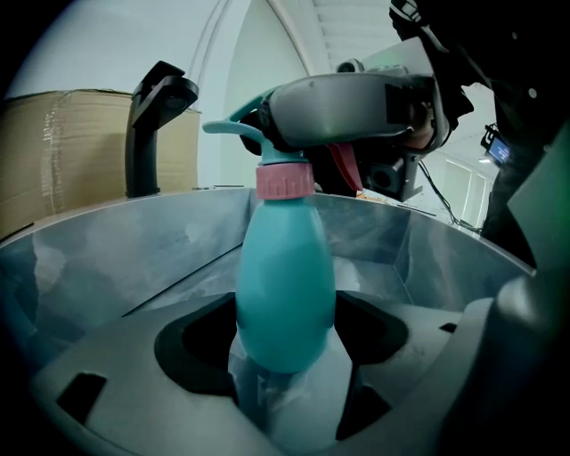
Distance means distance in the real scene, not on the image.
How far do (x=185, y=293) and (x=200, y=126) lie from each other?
0.383 metres

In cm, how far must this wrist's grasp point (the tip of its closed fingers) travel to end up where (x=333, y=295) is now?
4.8

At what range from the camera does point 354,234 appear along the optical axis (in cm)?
25.5

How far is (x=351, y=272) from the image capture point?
229 mm

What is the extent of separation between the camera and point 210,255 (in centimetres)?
22.9

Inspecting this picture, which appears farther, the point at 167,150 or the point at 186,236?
the point at 167,150

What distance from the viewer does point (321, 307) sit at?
62mm

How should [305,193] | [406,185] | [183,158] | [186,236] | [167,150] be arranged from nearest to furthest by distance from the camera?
[305,193]
[406,185]
[186,236]
[167,150]
[183,158]

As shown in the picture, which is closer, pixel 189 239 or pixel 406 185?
pixel 406 185

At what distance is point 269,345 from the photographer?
6.2cm

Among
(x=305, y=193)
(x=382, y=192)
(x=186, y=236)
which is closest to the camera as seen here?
(x=305, y=193)

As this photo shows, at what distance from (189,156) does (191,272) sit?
0.885ft

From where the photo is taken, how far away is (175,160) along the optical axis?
0.239m

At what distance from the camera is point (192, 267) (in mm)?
196

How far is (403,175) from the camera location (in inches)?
3.53

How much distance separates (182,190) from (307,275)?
35.4 cm

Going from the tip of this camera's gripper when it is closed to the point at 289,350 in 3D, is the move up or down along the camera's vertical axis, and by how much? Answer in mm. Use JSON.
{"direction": "down", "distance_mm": 19}

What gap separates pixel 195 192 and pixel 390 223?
348 mm

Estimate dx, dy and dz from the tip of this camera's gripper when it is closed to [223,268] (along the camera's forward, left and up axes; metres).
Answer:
(0.111, 0.117, -0.021)

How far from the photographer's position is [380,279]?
204mm

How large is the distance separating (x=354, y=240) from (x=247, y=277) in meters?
0.256

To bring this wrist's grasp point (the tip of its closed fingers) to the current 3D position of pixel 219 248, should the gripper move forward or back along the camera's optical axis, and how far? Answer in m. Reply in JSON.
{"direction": "forward", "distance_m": 0.139}

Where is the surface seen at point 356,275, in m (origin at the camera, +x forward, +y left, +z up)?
(0.219, -0.132, -0.089)

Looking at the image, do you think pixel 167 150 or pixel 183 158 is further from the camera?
pixel 183 158

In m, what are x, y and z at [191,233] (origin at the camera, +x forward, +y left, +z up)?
(0.186, 0.146, -0.011)

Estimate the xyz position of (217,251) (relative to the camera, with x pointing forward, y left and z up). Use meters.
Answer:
(0.245, 0.130, -0.049)

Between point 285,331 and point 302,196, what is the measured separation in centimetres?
6.9
